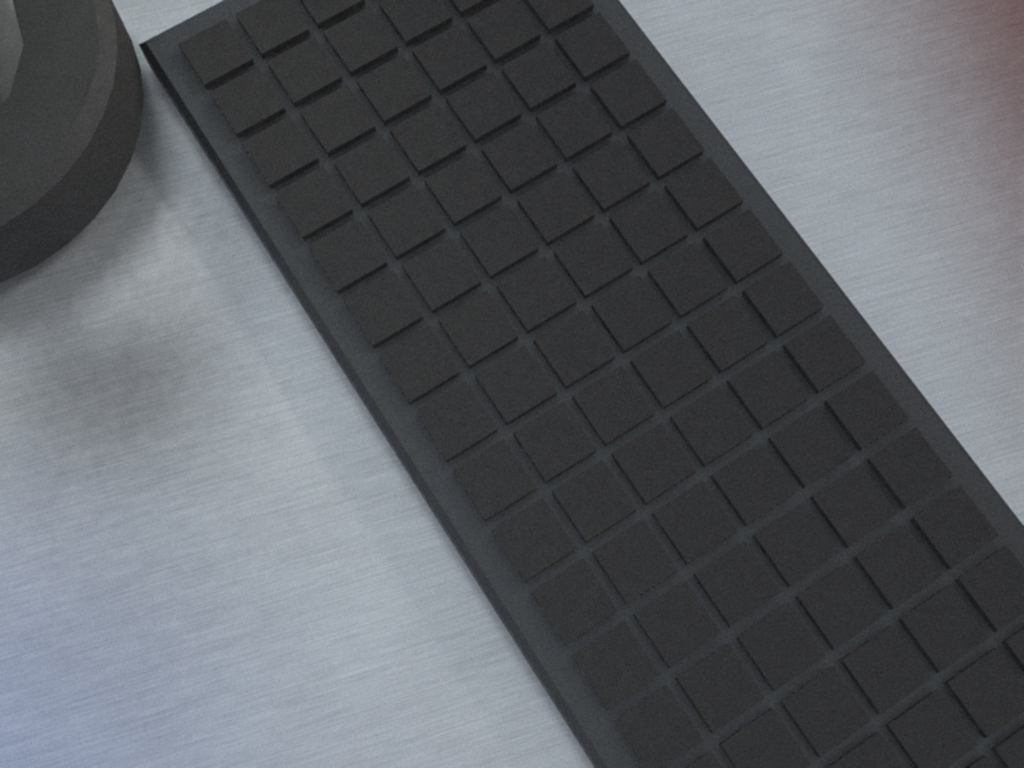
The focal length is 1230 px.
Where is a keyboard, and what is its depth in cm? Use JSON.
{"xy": [619, 382], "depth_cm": 33.4}
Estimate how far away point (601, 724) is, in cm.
31.0
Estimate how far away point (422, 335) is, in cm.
33.7
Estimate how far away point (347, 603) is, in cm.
33.2
